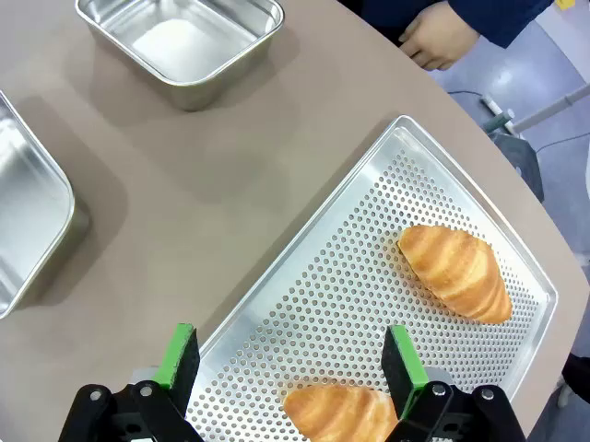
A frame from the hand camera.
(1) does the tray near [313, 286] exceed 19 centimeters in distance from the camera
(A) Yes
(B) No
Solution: A
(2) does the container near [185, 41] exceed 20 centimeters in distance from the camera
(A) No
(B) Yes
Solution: B
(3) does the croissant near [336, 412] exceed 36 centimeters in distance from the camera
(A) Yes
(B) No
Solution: B
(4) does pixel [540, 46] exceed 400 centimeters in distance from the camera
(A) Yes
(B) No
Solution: B
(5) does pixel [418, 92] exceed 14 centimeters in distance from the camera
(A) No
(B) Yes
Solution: B
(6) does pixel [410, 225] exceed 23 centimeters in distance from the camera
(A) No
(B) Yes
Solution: B
